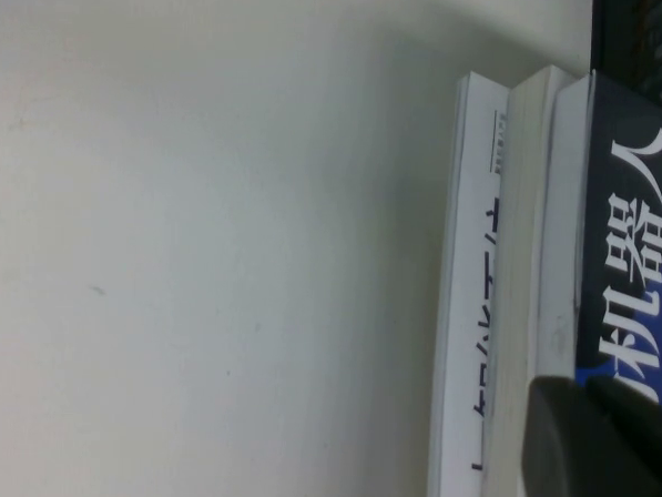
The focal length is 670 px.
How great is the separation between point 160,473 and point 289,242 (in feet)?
0.326

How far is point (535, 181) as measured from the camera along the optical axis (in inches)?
9.45

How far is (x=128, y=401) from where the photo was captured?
22.9cm

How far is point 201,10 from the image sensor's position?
27.6cm

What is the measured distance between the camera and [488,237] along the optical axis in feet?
0.804

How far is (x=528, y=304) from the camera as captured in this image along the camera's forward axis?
0.749 ft

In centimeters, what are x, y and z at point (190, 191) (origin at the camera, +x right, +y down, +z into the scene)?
(-5.4, -2.2, 25.6)

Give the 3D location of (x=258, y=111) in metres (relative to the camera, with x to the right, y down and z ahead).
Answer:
(-0.030, -0.057, 0.278)

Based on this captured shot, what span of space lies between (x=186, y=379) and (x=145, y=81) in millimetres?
114

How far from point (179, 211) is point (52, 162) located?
1.84 inches

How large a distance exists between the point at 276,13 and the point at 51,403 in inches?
7.25

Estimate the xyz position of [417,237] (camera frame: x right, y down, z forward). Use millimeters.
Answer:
(39, -5, 301)

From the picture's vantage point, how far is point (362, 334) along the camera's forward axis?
278 millimetres

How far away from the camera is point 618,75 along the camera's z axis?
0.366 meters

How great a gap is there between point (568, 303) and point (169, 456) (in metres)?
0.144

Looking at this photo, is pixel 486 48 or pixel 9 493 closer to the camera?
pixel 9 493

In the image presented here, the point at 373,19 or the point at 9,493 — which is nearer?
the point at 9,493

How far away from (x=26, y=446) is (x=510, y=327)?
16.3 cm

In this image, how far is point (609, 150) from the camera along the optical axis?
236mm

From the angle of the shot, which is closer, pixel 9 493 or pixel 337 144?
pixel 9 493

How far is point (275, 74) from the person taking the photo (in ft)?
0.941
